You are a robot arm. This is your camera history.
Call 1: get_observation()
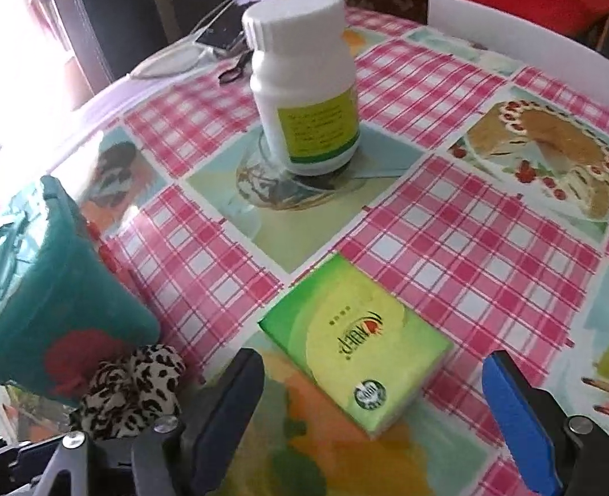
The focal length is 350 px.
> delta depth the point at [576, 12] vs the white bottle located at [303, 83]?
52 mm
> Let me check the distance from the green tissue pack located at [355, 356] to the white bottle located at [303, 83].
127 mm
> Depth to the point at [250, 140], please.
246 mm
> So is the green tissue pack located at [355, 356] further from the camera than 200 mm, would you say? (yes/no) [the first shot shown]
No
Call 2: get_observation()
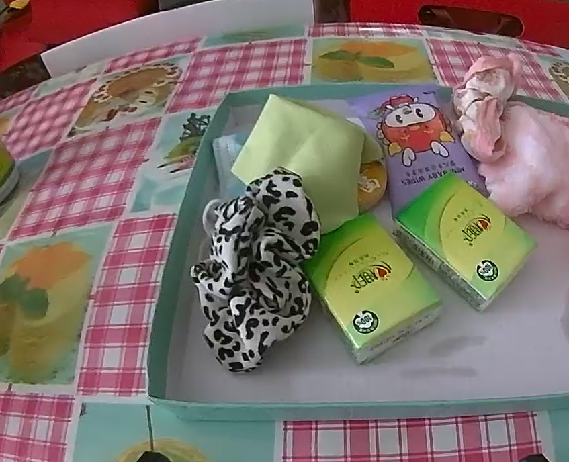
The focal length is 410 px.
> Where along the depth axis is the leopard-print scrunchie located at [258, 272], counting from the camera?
185 mm
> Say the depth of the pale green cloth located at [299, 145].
223 mm
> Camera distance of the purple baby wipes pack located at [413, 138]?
247 mm
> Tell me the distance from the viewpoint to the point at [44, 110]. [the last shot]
441 mm
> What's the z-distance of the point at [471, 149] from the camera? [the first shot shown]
205 mm
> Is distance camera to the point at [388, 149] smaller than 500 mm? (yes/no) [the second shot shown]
Yes
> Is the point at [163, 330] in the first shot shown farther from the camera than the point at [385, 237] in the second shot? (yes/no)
No
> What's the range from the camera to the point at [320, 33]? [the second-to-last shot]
141 mm
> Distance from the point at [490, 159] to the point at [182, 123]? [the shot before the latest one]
240 mm
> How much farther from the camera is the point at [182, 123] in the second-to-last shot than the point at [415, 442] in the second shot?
113 mm
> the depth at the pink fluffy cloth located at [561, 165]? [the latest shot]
206 mm
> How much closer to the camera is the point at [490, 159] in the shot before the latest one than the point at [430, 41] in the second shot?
202 mm
